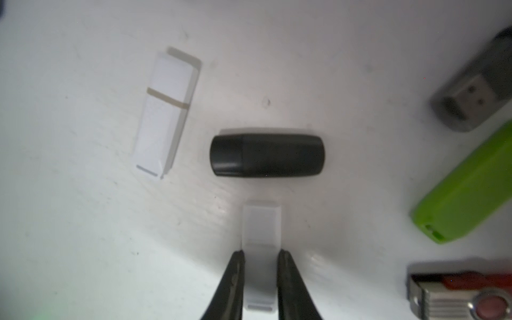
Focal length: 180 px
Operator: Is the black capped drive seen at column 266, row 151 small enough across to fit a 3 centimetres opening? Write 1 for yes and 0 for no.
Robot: 1
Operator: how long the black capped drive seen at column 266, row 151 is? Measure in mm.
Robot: Maybe 52 millimetres.
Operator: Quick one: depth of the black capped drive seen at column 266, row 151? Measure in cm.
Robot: It's about 8.0 centimetres away.
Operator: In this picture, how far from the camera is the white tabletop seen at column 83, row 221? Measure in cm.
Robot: Somewhere near 9.9 centimetres.
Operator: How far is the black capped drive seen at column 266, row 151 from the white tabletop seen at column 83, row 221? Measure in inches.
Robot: Around 4.3 inches, point to point.
